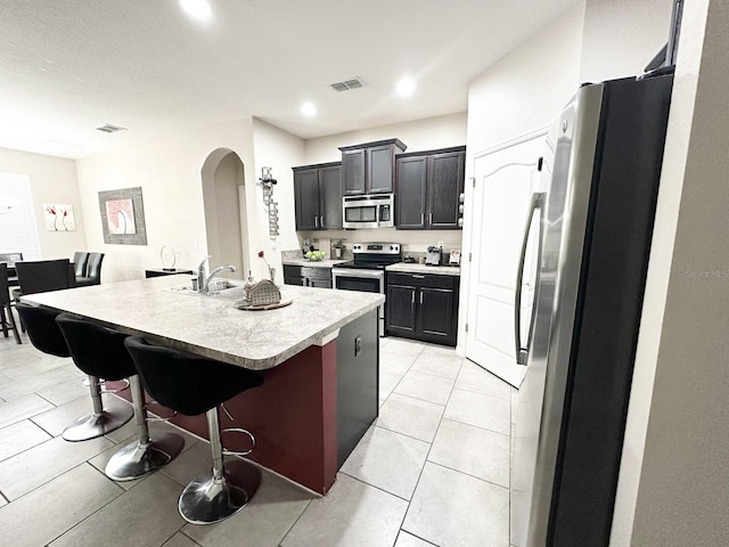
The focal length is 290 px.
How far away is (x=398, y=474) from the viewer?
165cm

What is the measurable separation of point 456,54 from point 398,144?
1344 millimetres

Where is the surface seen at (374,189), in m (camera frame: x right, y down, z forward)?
(0.13, -1.13, 3.86)

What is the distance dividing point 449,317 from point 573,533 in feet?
8.33

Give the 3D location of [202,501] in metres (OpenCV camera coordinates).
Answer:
(-0.82, 1.15, 1.44)

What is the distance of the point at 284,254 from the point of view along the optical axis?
4465mm

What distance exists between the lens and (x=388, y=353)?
3.28 meters

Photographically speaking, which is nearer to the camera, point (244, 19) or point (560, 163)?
point (560, 163)

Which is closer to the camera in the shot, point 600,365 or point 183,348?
point 600,365

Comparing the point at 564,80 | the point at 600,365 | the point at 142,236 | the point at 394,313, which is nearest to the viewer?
the point at 600,365

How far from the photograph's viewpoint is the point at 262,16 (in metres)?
2.05

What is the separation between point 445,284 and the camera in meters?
3.32

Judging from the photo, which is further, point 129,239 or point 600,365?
point 129,239

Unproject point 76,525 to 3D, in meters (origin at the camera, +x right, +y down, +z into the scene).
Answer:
(-1.37, 1.20, 1.36)

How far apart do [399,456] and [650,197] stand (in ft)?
5.86

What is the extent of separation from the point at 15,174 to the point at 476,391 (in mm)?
8261

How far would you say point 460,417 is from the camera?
216cm

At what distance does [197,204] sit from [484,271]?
173 inches

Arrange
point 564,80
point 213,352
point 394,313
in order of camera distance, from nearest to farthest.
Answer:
1. point 213,352
2. point 564,80
3. point 394,313

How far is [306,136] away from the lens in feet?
15.3

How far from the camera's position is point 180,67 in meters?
2.70

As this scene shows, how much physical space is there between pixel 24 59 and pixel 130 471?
141 inches

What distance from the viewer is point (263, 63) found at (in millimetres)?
2635
